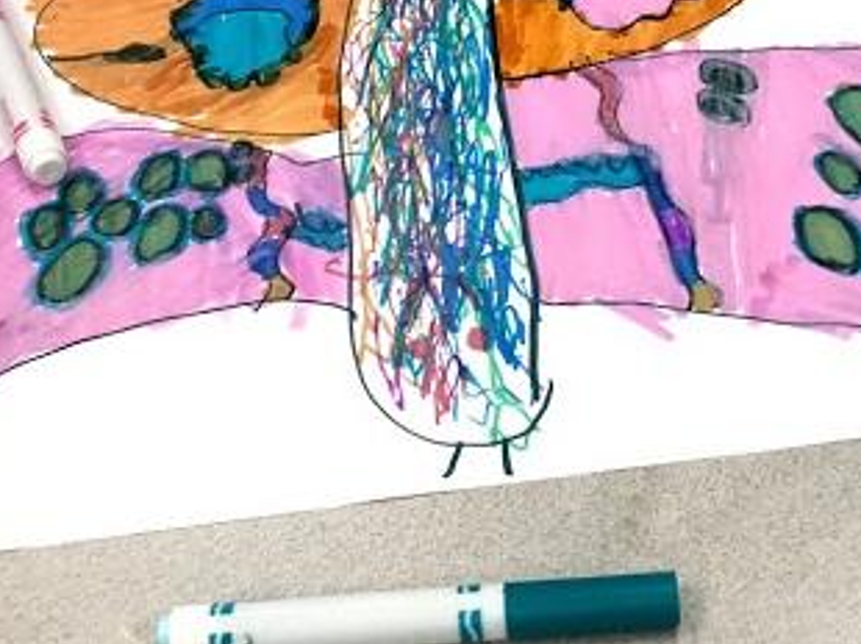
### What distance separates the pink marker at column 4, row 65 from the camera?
The camera is 80.0 centimeters from the pink marker at column 4, row 65.

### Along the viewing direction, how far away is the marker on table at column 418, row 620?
It's 65.2 centimeters away.

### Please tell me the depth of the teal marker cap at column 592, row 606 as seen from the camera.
64.9 centimeters, roughly.

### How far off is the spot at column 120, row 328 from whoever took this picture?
The spot at column 120, row 328 sits about 72.6 centimeters away.

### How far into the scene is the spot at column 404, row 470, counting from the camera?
I'd say 68.8 centimeters.

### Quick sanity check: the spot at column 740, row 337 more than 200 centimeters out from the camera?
No.

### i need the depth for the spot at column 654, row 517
67.3 centimeters or so.

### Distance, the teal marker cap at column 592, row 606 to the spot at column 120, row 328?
Close to 17.8 centimeters.

